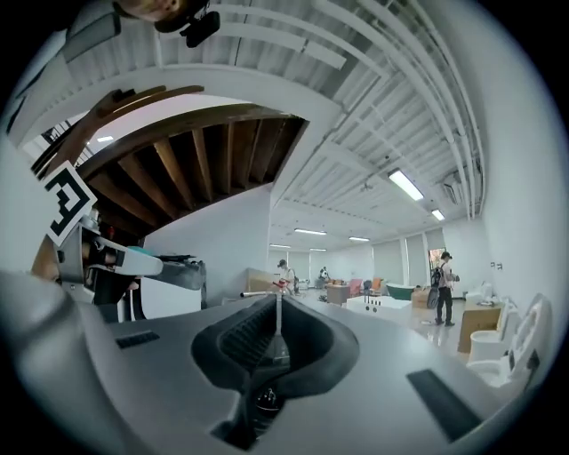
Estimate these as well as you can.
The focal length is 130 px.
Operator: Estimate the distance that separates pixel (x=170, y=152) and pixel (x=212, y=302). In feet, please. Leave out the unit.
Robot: 5.7
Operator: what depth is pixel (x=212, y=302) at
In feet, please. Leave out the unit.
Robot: 5.0
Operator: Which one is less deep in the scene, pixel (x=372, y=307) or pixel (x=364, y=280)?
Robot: pixel (x=372, y=307)
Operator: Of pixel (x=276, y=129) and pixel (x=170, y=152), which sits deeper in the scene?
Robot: pixel (x=276, y=129)
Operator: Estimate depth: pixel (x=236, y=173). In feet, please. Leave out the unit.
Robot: 5.2
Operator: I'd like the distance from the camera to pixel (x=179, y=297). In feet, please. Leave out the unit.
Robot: 1.5
